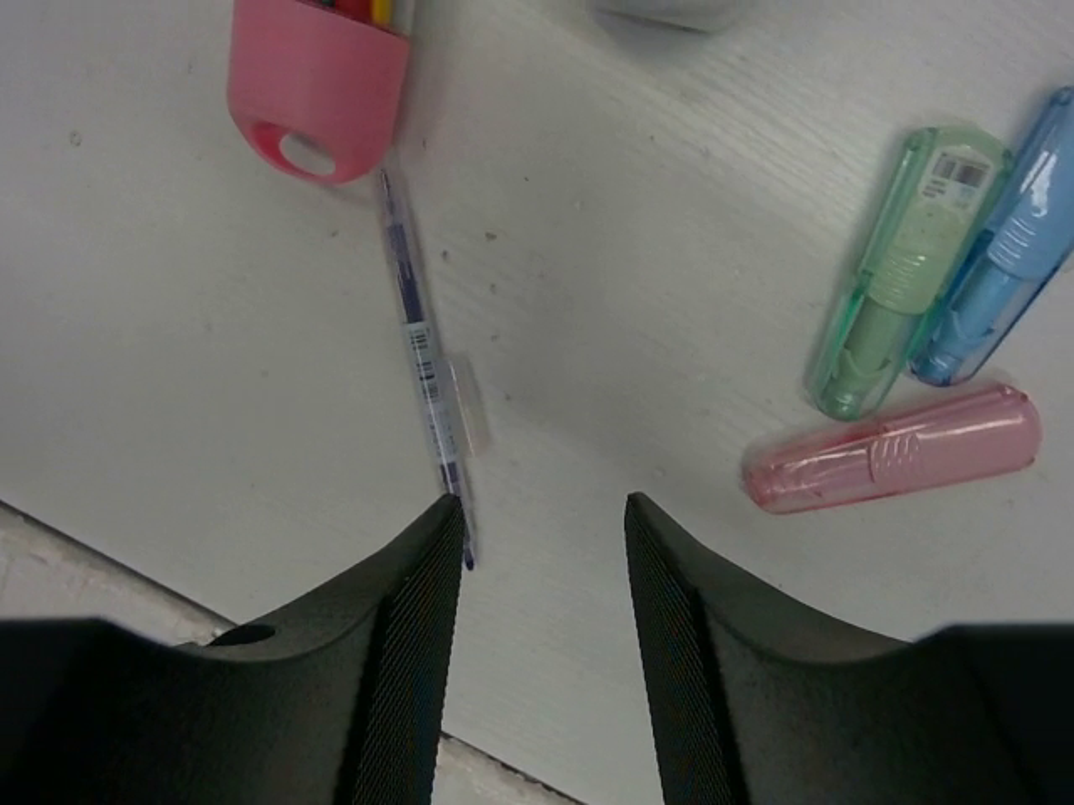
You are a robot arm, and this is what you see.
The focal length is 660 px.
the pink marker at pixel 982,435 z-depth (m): 0.20
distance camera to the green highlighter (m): 0.17
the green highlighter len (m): 0.09
